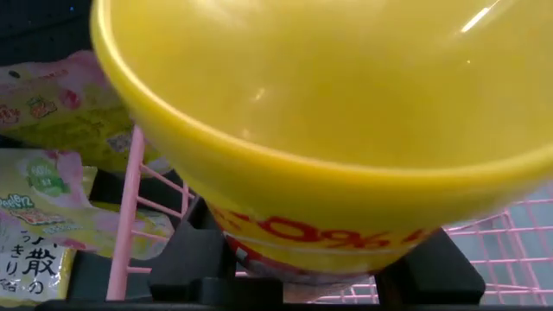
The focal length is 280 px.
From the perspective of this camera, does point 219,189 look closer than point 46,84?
Yes

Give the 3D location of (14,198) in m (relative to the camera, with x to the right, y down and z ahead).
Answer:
(-0.230, 0.037, 0.250)

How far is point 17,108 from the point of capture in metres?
0.278

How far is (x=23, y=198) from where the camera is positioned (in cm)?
24.6

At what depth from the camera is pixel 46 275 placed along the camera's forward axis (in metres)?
0.370

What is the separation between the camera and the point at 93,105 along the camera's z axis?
0.280 meters

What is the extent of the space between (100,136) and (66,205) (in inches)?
3.78

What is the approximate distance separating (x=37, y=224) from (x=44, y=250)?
0.404ft

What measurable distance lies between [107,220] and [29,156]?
0.260 feet

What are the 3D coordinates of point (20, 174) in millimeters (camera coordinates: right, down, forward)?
(-207, 15, 231)

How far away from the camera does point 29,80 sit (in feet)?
0.860

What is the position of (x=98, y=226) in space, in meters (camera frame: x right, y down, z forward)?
(-0.167, 0.067, 0.269)

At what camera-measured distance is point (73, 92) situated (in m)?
0.271

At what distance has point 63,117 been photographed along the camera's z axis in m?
0.286

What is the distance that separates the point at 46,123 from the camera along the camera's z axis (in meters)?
0.289

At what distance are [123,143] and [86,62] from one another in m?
0.091

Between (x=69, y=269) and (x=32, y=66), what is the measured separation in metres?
0.270

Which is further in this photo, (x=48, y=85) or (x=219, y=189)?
(x=48, y=85)

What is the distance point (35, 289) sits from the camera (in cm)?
36.8

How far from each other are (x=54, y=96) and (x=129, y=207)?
0.634ft
